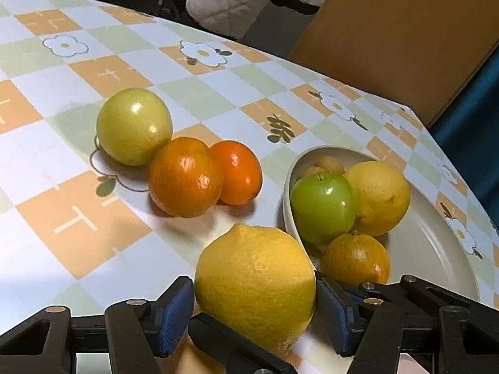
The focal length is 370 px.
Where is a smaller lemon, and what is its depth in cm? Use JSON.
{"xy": [378, 197], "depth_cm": 24.6}
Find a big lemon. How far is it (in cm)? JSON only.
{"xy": [256, 288], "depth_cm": 14.2}
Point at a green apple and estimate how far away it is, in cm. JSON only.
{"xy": [324, 207], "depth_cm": 22.0}
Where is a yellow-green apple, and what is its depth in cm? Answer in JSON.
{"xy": [134, 126], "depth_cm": 20.2}
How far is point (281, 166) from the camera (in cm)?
31.0
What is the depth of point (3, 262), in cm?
14.7
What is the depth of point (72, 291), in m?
0.158
